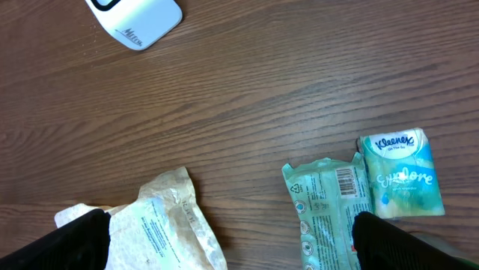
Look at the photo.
Prompt: Tell me the sideways offset of the green packet near (326, 183) relative to the end effector. Answer in centimeters.
Response: right by 8.5 cm

Prompt: depth from camera for the green packet near (326, 183)
Answer in centimeters.
Response: 23.2 cm

